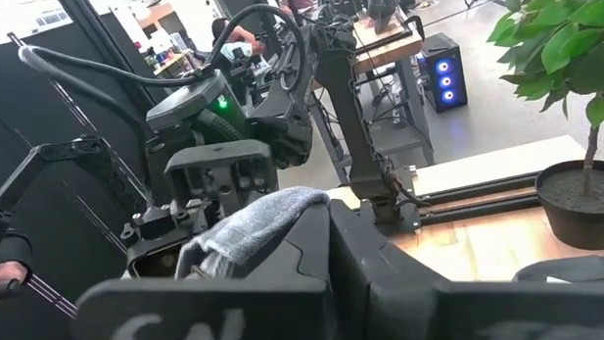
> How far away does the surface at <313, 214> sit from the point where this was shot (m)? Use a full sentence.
The surface at <313, 214> lies at roughly 0.09 metres from the camera.
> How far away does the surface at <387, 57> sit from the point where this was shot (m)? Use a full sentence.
The surface at <387, 57> lies at roughly 1.69 metres from the camera.
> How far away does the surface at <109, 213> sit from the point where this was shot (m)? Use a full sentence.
The surface at <109, 213> lies at roughly 2.46 metres from the camera.
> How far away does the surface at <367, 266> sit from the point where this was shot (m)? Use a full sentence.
The surface at <367, 266> lies at roughly 0.06 metres from the camera.
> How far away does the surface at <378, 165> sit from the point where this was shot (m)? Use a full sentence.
The surface at <378, 165> lies at roughly 0.60 metres from the camera.
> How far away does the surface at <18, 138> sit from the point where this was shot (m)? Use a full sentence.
The surface at <18, 138> lies at roughly 1.86 metres from the camera.
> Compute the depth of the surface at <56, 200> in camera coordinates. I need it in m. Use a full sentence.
Looking through the camera, the surface at <56, 200> is about 2.09 metres away.
